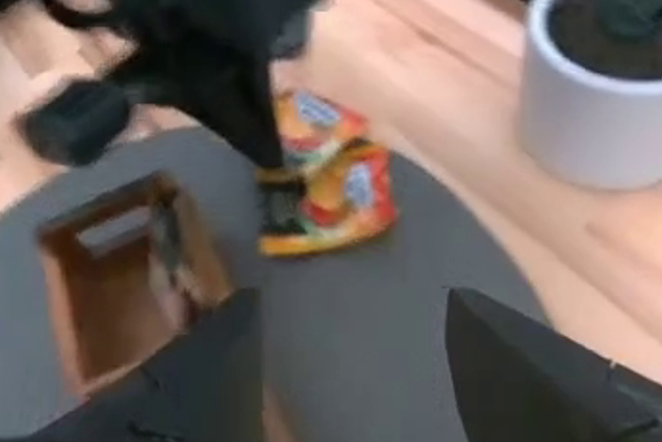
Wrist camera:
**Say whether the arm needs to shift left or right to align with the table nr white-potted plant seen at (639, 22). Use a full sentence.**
The lateral correction needed for the table nr white-potted plant seen at (639, 22) is to the right.

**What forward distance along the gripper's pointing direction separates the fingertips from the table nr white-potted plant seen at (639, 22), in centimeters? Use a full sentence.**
Counting only the direction the gripper points, the table nr white-potted plant seen at (639, 22) is ahead of the jaw tips by 19.3 centimeters.

